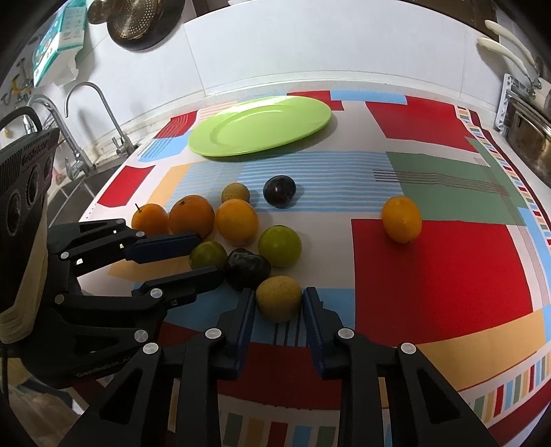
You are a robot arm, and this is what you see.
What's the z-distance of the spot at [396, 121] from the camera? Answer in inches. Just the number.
10.3
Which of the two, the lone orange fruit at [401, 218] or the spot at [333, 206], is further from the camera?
spot at [333, 206]
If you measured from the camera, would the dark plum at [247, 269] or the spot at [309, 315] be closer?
spot at [309, 315]
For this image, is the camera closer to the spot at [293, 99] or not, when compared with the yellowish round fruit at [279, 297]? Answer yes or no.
no
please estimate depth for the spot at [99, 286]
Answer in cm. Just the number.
16.3
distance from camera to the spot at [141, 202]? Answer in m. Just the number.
0.237
